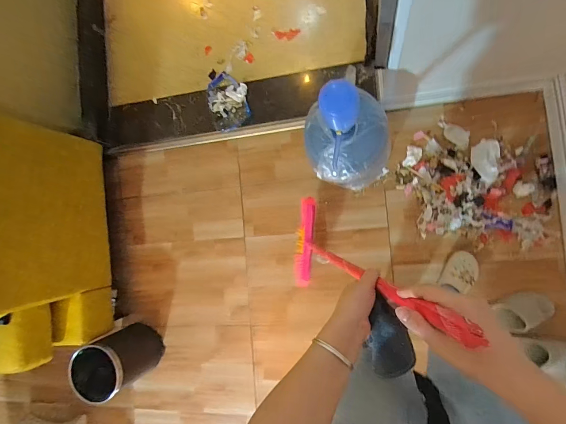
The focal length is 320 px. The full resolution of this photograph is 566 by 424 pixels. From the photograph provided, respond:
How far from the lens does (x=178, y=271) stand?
1.414 metres

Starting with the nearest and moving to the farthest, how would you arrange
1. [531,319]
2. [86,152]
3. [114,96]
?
[531,319]
[86,152]
[114,96]

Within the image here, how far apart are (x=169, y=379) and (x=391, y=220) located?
1.159m

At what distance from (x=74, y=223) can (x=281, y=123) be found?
0.887 m

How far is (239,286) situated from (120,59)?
1.160 metres

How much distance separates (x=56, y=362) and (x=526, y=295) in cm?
207.4

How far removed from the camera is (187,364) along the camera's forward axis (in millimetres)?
1391

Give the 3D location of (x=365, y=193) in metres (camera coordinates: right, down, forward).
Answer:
(0.325, -0.073, 1.222)

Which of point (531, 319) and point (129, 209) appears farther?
point (129, 209)

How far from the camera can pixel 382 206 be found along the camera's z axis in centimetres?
121.5

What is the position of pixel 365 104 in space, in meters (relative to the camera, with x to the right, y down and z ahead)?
(0.222, -0.289, 0.846)

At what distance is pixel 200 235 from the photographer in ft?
4.578

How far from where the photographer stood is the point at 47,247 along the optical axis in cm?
112.7

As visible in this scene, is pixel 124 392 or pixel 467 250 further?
pixel 124 392

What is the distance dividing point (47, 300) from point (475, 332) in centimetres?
132.3

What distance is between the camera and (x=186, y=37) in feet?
4.738

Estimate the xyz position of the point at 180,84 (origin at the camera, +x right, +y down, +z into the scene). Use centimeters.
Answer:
(-44.3, -55.7, 140.1)

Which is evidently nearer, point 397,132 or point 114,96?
point 397,132

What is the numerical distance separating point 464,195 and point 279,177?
0.693m

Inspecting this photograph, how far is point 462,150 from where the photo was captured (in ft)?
3.715

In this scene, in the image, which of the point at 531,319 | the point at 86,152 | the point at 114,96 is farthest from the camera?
the point at 114,96

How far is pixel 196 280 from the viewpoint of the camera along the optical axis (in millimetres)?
1389

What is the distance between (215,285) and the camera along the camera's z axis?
137.0 cm
